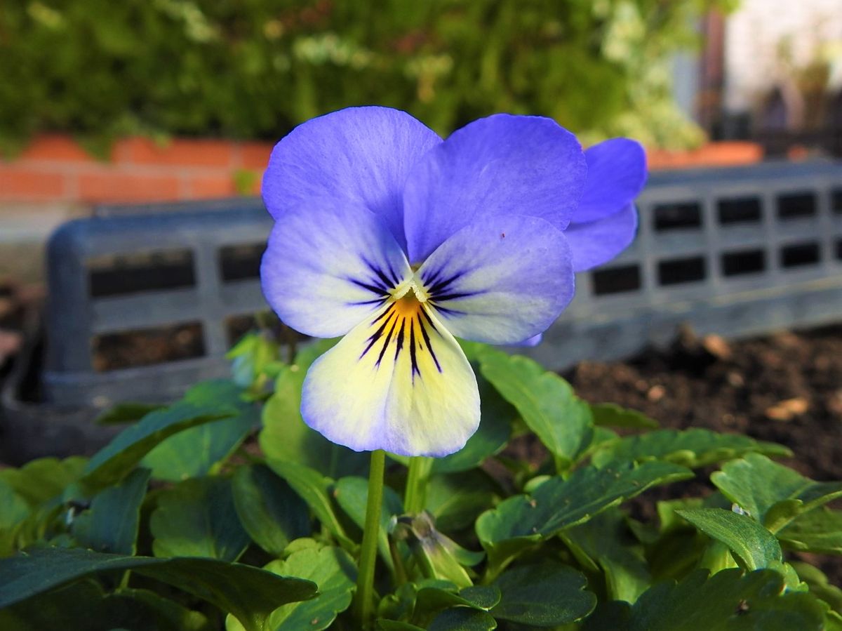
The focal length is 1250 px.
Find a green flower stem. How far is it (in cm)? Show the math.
Location: (370, 542)
Edge pixels: (362, 627), (379, 449)
Apparent size = √((379 − 362)² + (627 − 449)²) = 179 px
True size ≈ 2.9 cm
Depth = focal length × true size / apparent size = 1250 × 2.9 / 179 = 20.3 cm
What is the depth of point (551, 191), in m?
0.19
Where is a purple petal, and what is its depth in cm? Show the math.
Location: (492, 180)
Edge pixels: (405, 210), (580, 147)
Apparent size = √((580 − 405)² + (210 − 147)²) = 186 px
True size ≈ 2.8 cm
Depth = focal length × true size / apparent size = 1250 × 2.8 / 186 = 18.8 cm
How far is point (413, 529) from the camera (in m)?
0.21
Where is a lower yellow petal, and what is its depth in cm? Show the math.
Location: (394, 385)
Edge pixels: (303, 390), (475, 382)
Apparent size = √((475 − 303)² + (390 − 382)²) = 172 px
True size ≈ 2.6 cm
Depth = focal length × true size / apparent size = 1250 × 2.6 / 172 = 18.9 cm
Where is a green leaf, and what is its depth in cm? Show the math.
Location: (716, 606)
Edge pixels: (586, 621), (817, 601)
Apparent size = √((817 − 586)² + (621 − 601)²) = 232 px
True size ≈ 3.5 cm
Depth = focal length × true size / apparent size = 1250 × 3.5 / 232 = 18.9 cm
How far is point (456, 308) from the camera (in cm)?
19.1
